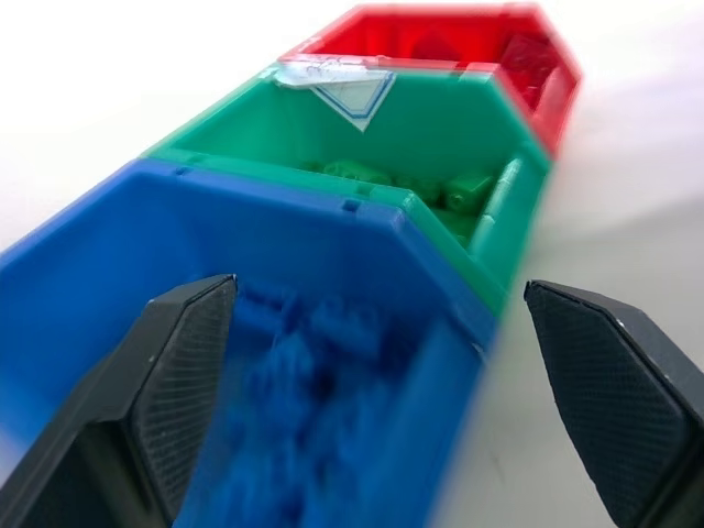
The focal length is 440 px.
pixel (244,129) depth value: 9.6 inches.
pixel (140,339) depth value: 2.7 inches.
pixel (326,143) depth value: 11.0 inches.
